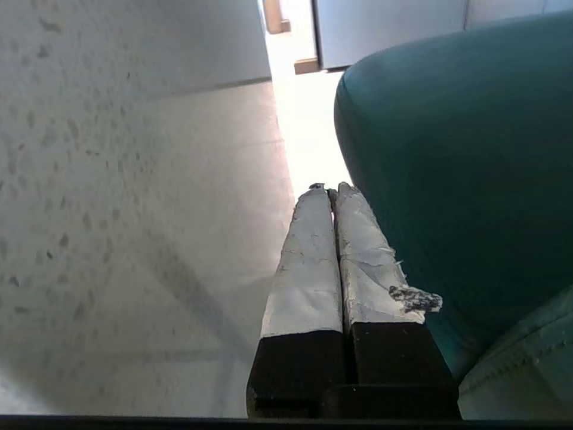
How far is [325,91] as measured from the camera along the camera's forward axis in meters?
1.638

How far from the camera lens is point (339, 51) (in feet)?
5.795

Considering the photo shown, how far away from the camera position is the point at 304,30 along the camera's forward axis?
173.8cm

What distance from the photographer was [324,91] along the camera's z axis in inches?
64.52

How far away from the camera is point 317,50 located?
5.773ft

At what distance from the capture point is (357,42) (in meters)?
1.741
